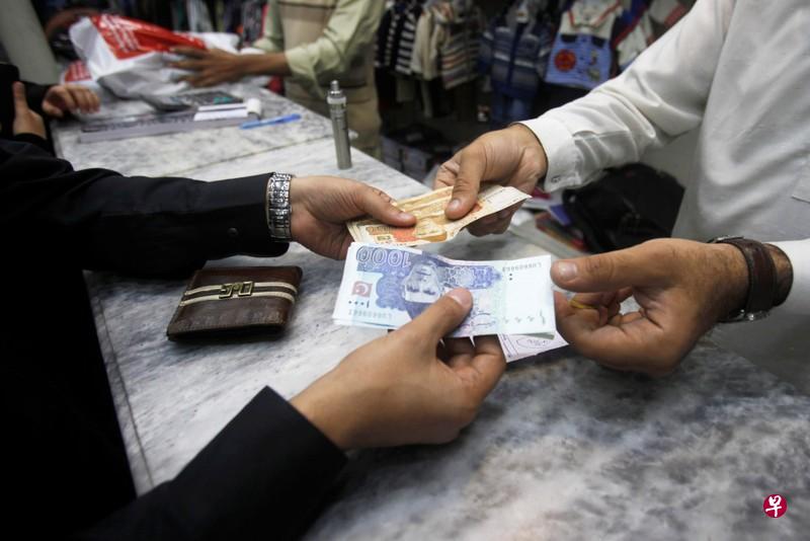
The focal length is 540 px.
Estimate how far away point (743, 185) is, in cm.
46.7
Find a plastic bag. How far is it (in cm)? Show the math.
Location: (137, 53)
Edge pixels: (76, 49), (236, 51)
Apparent size = sqrt((236 - 76)^2 + (51 - 49)^2) = 160 px
True size ≈ 27.6 cm
Distance from the camera = focal length * true size / apparent size = 540 * 27.6 / 160 = 93.2 cm
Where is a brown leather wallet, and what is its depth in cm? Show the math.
Location: (236, 302)
Edge pixels: (171, 318), (300, 283)
Apparent size = sqrt((300 - 171)^2 + (318 - 283)^2) = 134 px
True size ≈ 10.1 cm
Distance from the camera = focal length * true size / apparent size = 540 * 10.1 / 134 = 40.7 cm
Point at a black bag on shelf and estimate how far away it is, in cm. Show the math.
Location: (625, 207)
Edge pixels: (571, 219), (682, 194)
Apparent size = sqrt((682 - 571)^2 + (219 - 194)^2) = 114 px
True size ≈ 20.2 cm
Distance from the camera = focal length * true size / apparent size = 540 * 20.2 / 114 = 95.7 cm
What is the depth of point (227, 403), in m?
0.367
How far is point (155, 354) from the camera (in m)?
0.406
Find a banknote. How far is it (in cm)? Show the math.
Location: (431, 277)
Edge pixels: (342, 283), (553, 301)
Apparent size = sqrt((553 - 342)^2 + (301 - 283)^2) = 212 px
True size ≈ 15.6 cm
Distance from the camera = focal length * true size / apparent size = 540 * 15.6 / 212 = 39.7 cm
